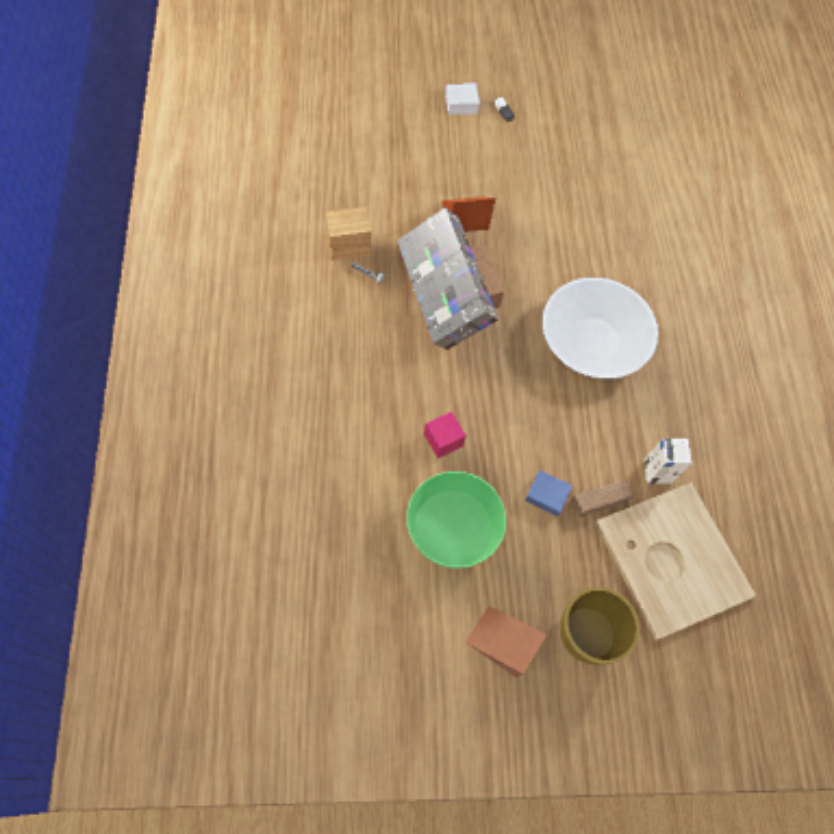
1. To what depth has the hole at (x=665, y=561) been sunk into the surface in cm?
About 0.9 centimetres.
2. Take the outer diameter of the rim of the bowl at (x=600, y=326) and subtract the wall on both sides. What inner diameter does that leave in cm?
About 13.1 centimetres.
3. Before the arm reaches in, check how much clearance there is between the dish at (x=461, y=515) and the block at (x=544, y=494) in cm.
About 3.9 centimetres.
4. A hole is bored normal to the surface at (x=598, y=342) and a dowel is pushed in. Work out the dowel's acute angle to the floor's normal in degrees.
About 0 deg.
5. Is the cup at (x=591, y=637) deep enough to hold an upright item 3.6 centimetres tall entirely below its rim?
Yep.
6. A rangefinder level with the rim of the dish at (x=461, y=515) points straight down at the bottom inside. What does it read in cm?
About 3.8 centimetres.
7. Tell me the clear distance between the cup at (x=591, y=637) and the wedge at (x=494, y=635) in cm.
About 1.5 centimetres.
